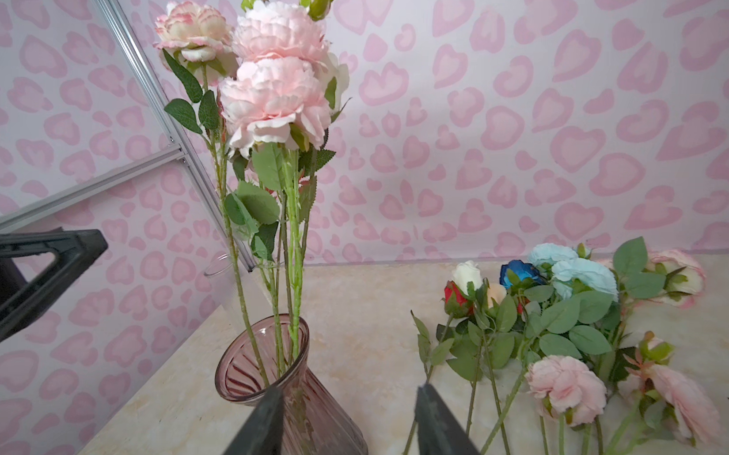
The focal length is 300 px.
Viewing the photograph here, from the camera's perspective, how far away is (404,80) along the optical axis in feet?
1.861

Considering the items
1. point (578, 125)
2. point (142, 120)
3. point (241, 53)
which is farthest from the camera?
point (142, 120)

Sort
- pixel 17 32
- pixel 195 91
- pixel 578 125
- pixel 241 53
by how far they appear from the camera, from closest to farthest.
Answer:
pixel 241 53
pixel 195 91
pixel 578 125
pixel 17 32

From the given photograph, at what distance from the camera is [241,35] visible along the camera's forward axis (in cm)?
21.4

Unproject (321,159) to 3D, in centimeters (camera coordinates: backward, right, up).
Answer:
(-31.2, -4.7, 6.7)

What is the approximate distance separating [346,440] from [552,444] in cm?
23.2

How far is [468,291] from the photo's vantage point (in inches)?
19.20

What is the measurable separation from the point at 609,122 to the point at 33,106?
1.060 meters

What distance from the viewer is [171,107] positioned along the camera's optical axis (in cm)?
24.3

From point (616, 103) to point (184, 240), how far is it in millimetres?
985

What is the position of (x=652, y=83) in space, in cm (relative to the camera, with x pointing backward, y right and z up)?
(-45.5, 41.1, 19.3)

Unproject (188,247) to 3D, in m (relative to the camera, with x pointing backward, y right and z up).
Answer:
(-0.830, -0.512, -0.056)

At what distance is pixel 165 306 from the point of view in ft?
2.490

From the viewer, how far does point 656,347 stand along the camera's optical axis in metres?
0.342

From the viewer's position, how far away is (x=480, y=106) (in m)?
0.543

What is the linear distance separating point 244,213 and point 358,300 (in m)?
0.414

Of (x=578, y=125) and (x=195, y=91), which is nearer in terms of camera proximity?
(x=195, y=91)

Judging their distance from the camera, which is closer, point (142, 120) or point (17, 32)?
point (17, 32)

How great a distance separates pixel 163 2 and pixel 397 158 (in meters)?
0.628

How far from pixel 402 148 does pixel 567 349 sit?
42.4cm

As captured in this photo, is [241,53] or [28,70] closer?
[241,53]

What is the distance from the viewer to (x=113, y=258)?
66.5 centimetres

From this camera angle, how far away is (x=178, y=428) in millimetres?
498
